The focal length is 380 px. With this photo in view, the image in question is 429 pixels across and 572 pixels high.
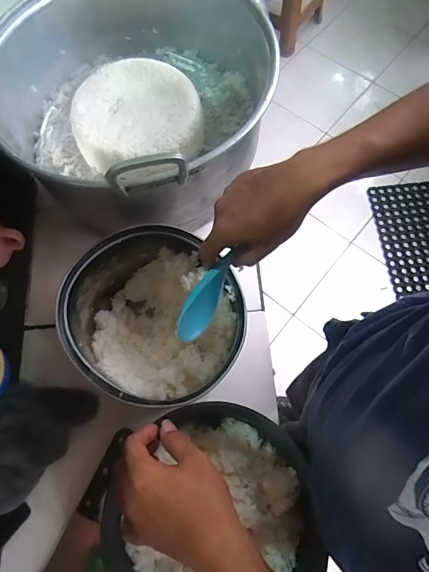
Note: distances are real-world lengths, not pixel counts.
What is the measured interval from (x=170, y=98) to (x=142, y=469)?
53.3cm

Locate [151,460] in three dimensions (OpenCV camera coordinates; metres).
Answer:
(-0.053, 0.148, 0.321)

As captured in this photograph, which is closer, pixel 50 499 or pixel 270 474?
pixel 270 474

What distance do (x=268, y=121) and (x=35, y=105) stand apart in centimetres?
134.5

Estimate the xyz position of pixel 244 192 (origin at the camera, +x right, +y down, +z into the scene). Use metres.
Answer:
(0.027, -0.087, 0.348)

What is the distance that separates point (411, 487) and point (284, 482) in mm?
256

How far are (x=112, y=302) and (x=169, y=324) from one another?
0.105m

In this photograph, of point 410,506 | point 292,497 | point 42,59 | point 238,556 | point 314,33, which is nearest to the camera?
point 410,506

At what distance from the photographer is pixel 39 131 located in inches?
26.72

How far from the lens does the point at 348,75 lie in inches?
80.35

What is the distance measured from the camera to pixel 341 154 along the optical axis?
31.7 centimetres

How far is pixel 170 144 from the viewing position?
569 mm

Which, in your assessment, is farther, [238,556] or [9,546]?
[9,546]

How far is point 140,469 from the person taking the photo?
312 mm

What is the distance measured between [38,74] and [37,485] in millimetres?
660

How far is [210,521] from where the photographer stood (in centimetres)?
29.0

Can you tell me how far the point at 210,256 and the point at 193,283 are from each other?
0.140 meters

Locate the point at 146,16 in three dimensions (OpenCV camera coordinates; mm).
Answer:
(-122, -480, 673)

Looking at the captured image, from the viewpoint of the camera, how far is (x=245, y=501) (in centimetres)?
43.3

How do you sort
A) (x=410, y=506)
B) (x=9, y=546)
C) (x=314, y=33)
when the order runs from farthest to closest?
(x=314, y=33)
(x=9, y=546)
(x=410, y=506)

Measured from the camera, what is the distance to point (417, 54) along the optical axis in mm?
1974

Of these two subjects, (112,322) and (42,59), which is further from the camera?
(42,59)

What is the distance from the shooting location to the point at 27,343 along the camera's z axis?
0.626 m
